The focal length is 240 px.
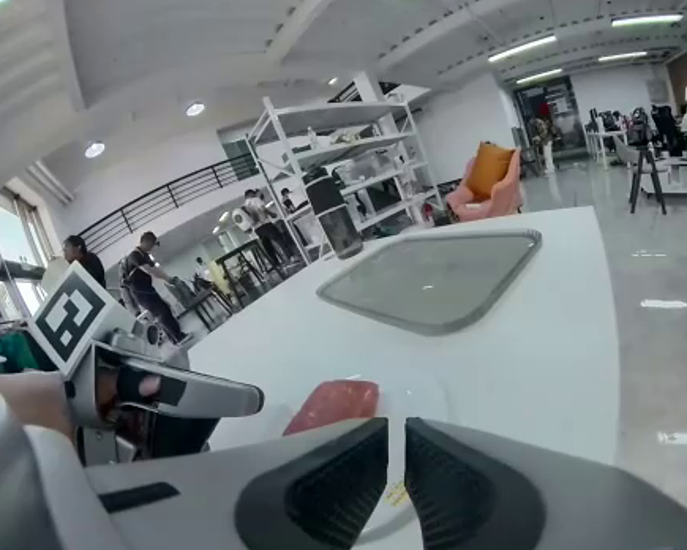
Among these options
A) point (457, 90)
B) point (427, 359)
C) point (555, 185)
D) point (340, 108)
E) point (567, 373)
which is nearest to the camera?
point (567, 373)

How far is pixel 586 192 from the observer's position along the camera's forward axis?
2.200 meters

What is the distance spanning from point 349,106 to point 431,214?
1.788 meters

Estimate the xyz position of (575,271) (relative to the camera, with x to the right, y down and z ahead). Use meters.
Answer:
(0.244, -0.011, 0.181)

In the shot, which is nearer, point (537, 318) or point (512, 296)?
point (537, 318)

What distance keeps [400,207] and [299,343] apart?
262.6 cm

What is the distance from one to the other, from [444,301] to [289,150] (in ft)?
6.891

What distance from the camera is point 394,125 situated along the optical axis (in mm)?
3230

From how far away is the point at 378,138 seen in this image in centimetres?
250.2

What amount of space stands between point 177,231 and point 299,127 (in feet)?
19.023

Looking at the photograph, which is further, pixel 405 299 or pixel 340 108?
pixel 340 108

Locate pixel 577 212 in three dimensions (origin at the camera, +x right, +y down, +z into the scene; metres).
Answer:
(0.399, -0.124, 0.292)

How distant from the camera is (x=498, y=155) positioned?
6.158ft

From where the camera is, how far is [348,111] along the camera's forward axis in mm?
2436

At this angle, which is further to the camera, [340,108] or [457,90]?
[457,90]

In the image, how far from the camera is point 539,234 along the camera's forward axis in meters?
0.269

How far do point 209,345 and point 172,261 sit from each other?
7323 millimetres

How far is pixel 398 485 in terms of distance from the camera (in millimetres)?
109

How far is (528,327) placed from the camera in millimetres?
157

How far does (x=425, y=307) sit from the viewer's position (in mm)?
258

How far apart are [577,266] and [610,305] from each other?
0.081 metres

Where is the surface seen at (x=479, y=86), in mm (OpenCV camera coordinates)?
(2800, -4402, 4126)

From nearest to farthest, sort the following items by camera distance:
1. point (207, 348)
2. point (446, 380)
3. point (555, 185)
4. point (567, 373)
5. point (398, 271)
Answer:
point (567, 373) < point (446, 380) < point (398, 271) < point (207, 348) < point (555, 185)
